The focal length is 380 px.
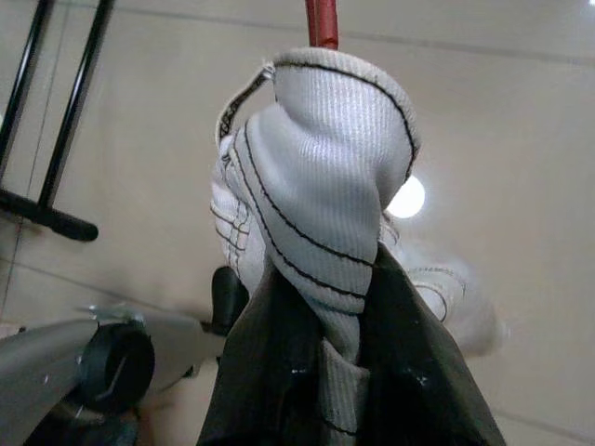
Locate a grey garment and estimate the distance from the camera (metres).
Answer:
[316, 233], 0.062 metres

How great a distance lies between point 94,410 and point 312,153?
384 millimetres

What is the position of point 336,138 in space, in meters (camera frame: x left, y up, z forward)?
(-0.006, 0.013, 0.061)

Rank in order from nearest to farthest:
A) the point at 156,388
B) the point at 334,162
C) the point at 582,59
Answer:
the point at 334,162, the point at 156,388, the point at 582,59

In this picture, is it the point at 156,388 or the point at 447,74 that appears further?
the point at 447,74

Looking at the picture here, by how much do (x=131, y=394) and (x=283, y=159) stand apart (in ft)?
1.286

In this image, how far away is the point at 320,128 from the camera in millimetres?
62

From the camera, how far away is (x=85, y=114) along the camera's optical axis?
78.5 centimetres

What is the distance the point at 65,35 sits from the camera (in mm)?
797

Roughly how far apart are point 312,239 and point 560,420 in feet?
2.416

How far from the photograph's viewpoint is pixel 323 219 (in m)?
0.062

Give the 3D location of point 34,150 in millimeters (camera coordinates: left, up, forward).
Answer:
(568, 153, 812)

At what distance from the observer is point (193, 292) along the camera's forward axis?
72.0cm

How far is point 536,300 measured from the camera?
0.598m

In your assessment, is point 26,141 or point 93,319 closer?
point 93,319

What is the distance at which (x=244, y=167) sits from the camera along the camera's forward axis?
0.075m

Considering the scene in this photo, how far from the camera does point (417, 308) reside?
0.063 metres

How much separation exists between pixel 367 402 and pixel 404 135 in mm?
45
